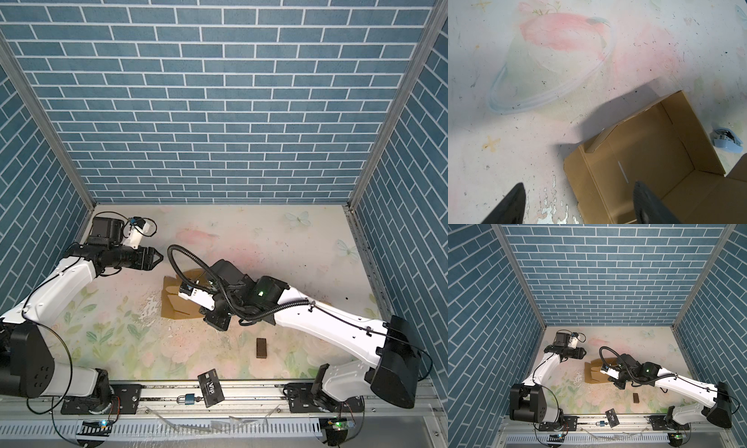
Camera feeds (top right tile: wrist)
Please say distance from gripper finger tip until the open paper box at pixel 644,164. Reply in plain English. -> I'd put it at 22.8cm.
